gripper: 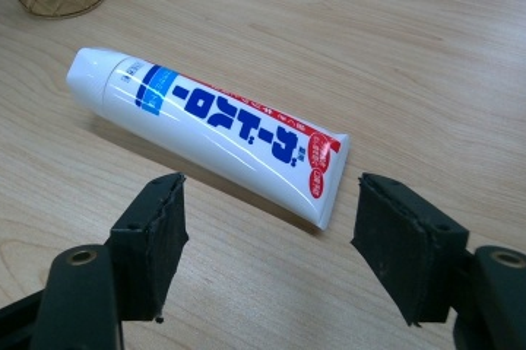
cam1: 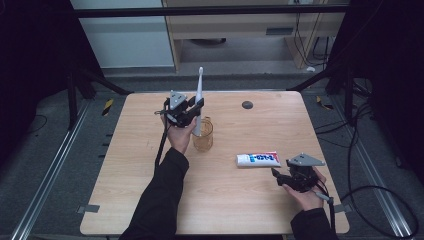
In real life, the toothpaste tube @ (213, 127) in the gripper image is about 15 centimetres long.
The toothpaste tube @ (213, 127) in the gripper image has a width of 4 centimetres.
